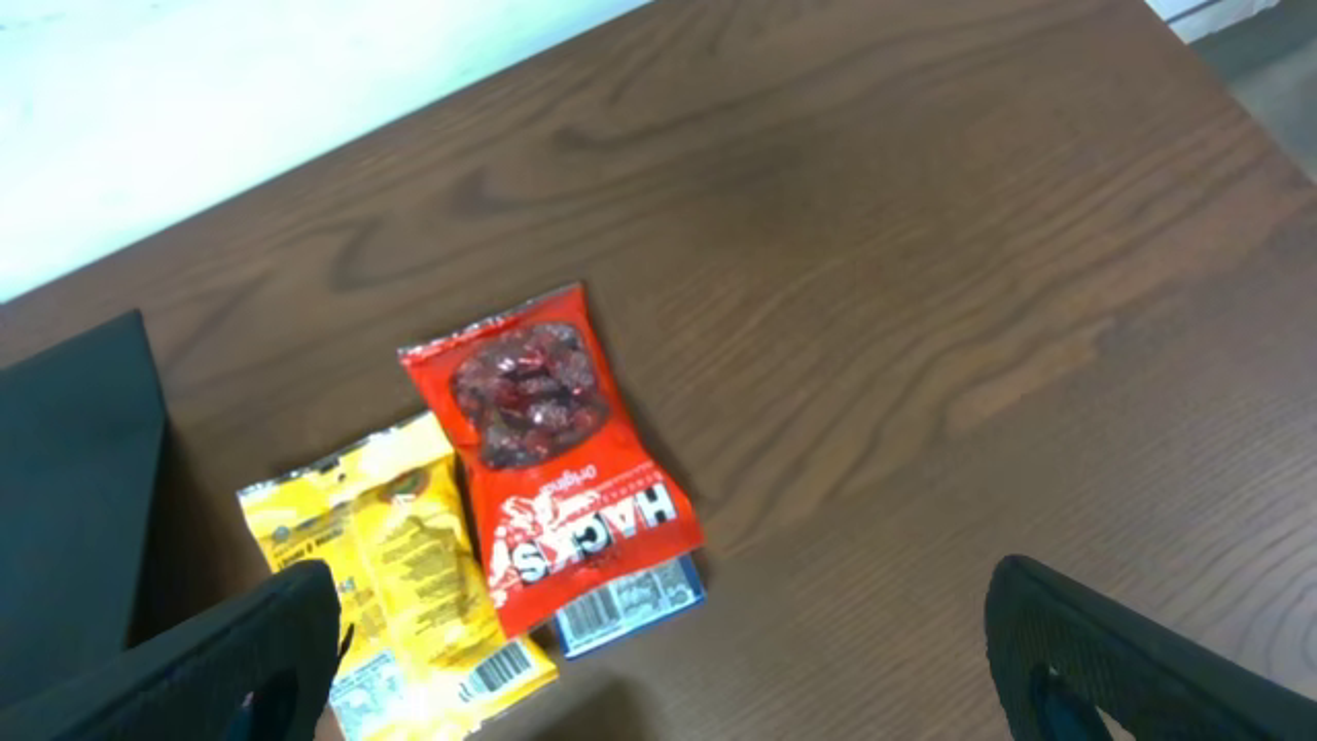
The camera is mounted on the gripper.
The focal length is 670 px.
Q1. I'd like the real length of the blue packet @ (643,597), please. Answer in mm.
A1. 76 mm

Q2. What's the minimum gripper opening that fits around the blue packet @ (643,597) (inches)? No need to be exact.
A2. 1 in

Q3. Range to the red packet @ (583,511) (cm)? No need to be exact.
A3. 35 cm

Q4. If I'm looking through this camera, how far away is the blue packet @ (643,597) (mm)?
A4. 338 mm

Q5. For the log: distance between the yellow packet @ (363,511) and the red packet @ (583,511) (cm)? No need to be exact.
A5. 12 cm

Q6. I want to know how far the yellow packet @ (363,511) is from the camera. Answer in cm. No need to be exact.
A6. 35 cm

